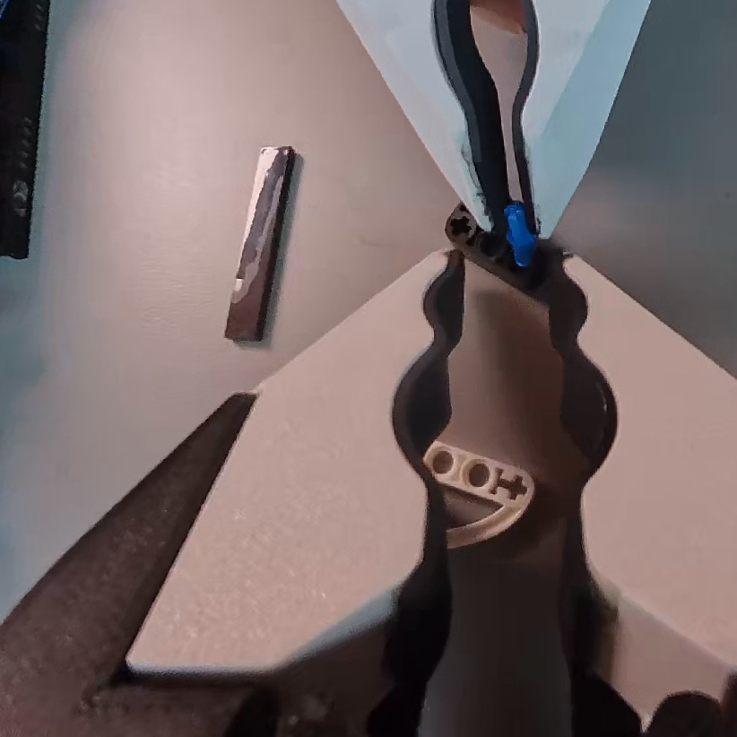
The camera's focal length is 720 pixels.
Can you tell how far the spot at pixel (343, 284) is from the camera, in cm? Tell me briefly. The range from the camera to the spot at pixel (343, 284) is 16.8 cm.
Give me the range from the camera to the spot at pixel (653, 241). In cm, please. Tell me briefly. From the lens, the spot at pixel (653, 241) is about 14.4 cm away.
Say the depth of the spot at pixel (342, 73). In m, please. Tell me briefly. In this image, the depth of the spot at pixel (342, 73) is roughly 0.181 m.
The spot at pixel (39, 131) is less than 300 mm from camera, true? yep
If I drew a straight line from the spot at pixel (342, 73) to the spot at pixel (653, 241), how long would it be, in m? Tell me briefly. The spot at pixel (342, 73) and the spot at pixel (653, 241) are 0.089 m apart.
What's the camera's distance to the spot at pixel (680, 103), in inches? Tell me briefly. The spot at pixel (680, 103) sits 5.8 in from the camera.
